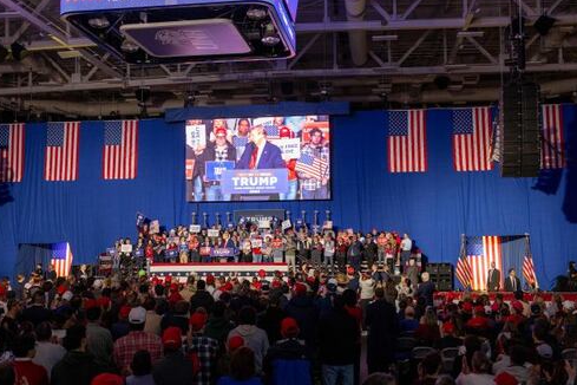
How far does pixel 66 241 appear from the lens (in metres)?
23.8

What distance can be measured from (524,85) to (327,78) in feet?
33.2

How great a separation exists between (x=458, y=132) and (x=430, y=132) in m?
0.81

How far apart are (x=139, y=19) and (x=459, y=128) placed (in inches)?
638

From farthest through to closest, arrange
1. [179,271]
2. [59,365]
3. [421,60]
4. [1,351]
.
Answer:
1. [421,60]
2. [179,271]
3. [1,351]
4. [59,365]

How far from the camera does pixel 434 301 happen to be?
53.0 ft

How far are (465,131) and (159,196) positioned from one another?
9473mm

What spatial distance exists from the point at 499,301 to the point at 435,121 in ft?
35.9

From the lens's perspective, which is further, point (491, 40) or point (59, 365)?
point (491, 40)

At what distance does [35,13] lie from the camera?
16026 mm

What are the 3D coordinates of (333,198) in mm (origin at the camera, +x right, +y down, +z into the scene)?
(1339, 194, 22391)

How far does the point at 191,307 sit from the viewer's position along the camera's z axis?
29.3 ft

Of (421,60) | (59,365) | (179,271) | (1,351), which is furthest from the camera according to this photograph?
(421,60)

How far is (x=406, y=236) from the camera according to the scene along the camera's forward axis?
21750 millimetres

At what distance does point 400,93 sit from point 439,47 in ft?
14.0

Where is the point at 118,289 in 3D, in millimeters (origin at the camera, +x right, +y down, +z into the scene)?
(-2666, 1527, 11632)

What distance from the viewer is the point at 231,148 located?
73.4 feet

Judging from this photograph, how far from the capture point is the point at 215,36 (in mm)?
7394

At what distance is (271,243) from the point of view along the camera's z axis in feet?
68.5

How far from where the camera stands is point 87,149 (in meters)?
23.7

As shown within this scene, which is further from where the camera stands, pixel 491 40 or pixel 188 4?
pixel 491 40

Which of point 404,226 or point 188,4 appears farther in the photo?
point 404,226

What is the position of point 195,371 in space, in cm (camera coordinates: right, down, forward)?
(-75, 143, 596)
